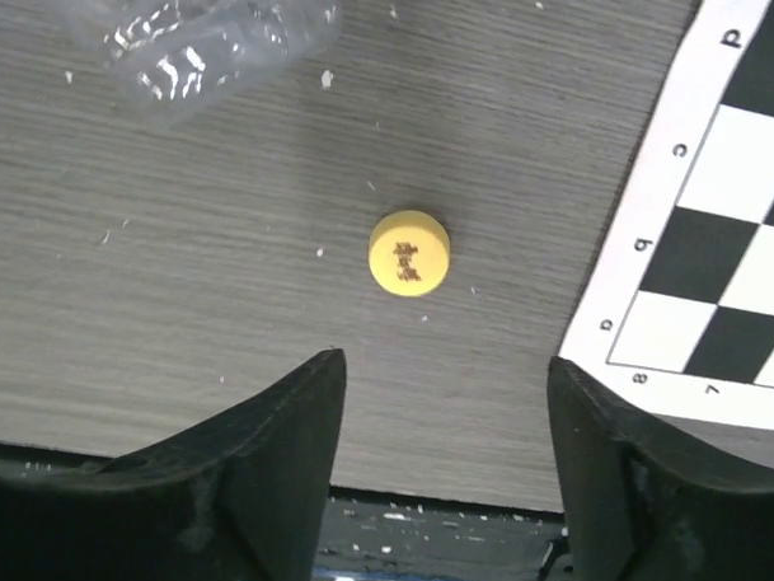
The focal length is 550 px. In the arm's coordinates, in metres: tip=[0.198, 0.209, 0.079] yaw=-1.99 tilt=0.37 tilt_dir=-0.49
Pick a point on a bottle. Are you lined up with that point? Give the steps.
Bottle: at (183, 50)
Spot straight below the gripper: (441, 272)
Offset right in the image: about -0.078 m
Offset up in the image: about 0.074 m
Image right, in the arm's axes = (cos(yaw), sin(yaw)) = (cos(-1.99), sin(-1.99)) = (-0.407, -0.913)
Image up, in the arm's axes = (-sin(yaw), cos(yaw)) = (0.913, -0.407)
Move = offset right * image right + offset up * image up = -0.078 * (-0.407, -0.913) + 0.074 * (0.913, -0.407) = (0.099, 0.041) m
Target = tip + move = (0.198, 0.209) + (0.099, 0.041) = (0.297, 0.250) m
Distance to move = sqrt(0.099^2 + 0.041^2) = 0.107 m
Lined up (within 0.02 m)? 0.107 >= 0.02, so no
